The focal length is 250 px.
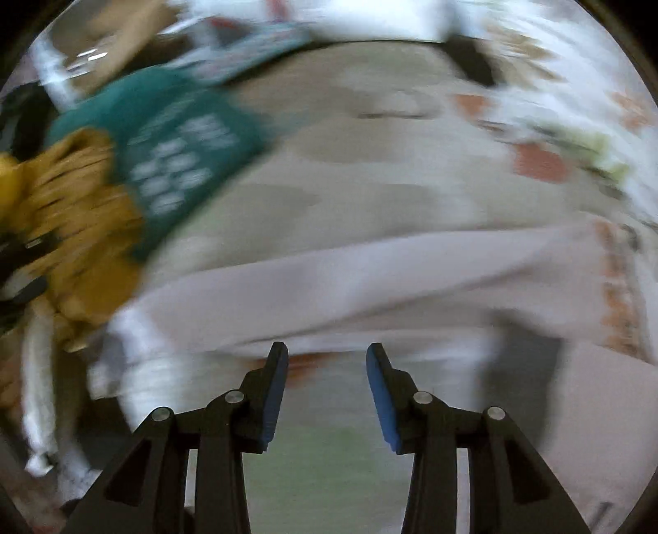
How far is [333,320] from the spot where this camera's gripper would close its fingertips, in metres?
0.028

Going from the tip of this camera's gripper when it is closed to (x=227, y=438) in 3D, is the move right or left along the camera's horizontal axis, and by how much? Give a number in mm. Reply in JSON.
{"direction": "left", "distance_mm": 29}

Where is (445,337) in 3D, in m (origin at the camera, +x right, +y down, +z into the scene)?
(0.073, 0.033, 0.139)

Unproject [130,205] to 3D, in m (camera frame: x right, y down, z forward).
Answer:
(-0.224, -0.089, 0.216)

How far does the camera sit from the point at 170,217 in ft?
0.788

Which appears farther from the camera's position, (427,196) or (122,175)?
(122,175)

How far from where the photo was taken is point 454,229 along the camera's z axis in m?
0.168

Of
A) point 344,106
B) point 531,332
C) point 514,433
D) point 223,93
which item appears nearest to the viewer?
point 514,433

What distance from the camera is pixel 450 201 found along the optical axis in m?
0.181

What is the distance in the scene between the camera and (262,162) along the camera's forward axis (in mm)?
259

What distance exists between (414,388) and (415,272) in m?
0.093

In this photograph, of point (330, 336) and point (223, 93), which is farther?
point (223, 93)

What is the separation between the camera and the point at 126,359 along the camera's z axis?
18.0cm

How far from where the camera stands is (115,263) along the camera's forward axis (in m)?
0.208

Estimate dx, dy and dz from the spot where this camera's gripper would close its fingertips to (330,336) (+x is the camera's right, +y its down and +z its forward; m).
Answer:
(0.002, -0.004, 0.020)

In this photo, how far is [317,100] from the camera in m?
0.315

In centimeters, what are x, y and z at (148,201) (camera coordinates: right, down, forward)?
(-20.6, -9.5, 23.0)

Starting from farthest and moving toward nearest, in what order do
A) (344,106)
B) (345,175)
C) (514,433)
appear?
(344,106)
(345,175)
(514,433)

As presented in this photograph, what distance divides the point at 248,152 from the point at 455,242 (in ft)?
0.792

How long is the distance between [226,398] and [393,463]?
0.317ft

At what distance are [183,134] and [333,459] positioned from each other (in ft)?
1.167

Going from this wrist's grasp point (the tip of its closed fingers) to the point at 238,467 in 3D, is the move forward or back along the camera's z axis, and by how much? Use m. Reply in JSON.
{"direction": "back", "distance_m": 0.076}

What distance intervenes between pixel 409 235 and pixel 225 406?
158mm

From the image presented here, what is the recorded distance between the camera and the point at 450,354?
0.133 m

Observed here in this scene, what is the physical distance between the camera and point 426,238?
0.170 m

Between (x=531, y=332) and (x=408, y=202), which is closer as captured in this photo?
(x=531, y=332)

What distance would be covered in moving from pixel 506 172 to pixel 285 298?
23.6 cm
